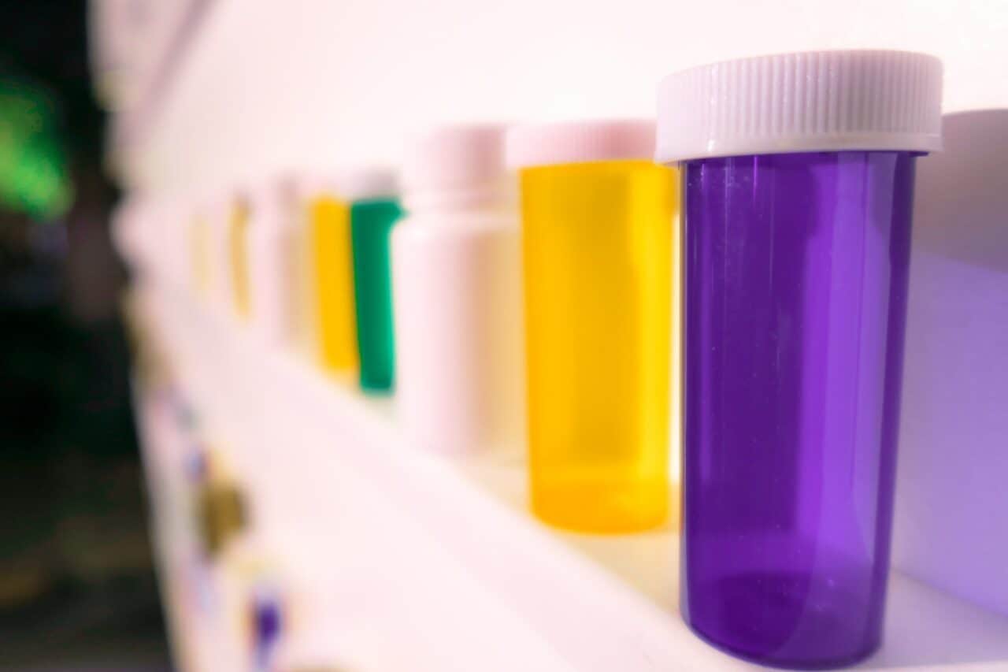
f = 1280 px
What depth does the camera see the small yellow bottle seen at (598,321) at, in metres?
The depth is 0.236 metres.
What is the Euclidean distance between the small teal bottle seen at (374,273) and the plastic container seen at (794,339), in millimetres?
Straight line: 172 millimetres.
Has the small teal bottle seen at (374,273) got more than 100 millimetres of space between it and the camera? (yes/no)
yes
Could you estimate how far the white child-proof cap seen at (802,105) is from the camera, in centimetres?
I'd say 18.3 centimetres.
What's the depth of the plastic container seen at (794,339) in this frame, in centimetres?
19.3 centimetres.
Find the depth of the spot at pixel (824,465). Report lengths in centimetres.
The spot at pixel (824,465) sits about 19.7 centimetres away.
